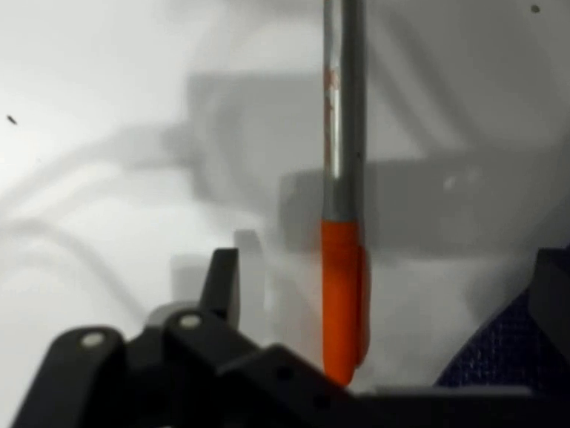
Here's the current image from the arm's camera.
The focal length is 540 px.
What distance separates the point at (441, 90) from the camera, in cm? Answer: 17.3 cm
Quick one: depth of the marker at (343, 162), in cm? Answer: 17.5 cm
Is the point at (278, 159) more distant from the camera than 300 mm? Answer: no
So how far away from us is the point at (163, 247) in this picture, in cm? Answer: 18.7 cm
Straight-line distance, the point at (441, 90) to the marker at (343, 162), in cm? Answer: 3.8 cm
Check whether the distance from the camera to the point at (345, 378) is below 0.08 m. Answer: no
